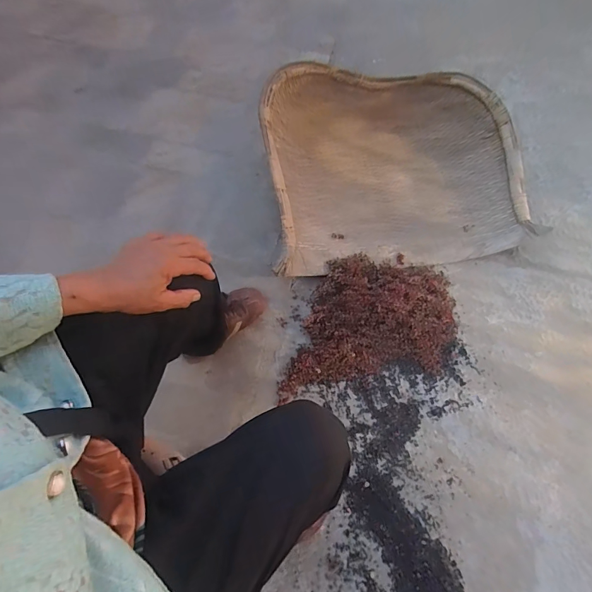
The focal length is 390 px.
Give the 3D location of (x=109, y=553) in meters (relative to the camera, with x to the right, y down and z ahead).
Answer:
(-0.146, 0.201, 0.306)

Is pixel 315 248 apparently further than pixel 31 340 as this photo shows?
Yes

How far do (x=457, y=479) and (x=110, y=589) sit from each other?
70.5 cm

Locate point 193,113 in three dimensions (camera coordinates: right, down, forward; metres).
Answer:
(-0.289, -0.515, 1.103)

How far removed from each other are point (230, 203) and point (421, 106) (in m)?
0.58

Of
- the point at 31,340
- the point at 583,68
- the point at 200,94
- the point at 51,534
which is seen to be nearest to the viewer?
the point at 51,534

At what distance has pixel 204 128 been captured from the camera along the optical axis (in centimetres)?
107.9

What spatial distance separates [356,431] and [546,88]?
48.82 inches

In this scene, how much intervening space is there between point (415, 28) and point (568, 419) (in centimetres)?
119.4

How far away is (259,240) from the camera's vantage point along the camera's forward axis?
97.7 cm

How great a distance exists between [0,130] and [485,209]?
4.176 ft

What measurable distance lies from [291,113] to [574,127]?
910mm

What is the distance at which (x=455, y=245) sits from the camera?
1.01m

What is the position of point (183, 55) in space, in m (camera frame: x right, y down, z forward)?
(-0.310, -0.667, 1.085)

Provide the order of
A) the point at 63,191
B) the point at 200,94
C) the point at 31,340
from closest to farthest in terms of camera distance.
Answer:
the point at 31,340, the point at 63,191, the point at 200,94

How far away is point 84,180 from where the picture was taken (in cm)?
101.0

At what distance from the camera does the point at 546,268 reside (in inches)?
39.78

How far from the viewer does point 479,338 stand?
0.93m

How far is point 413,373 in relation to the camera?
881 millimetres

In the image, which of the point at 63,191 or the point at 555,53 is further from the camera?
the point at 555,53

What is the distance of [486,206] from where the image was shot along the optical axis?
3.376 ft

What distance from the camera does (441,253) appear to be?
1002mm

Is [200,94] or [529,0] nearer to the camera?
[200,94]
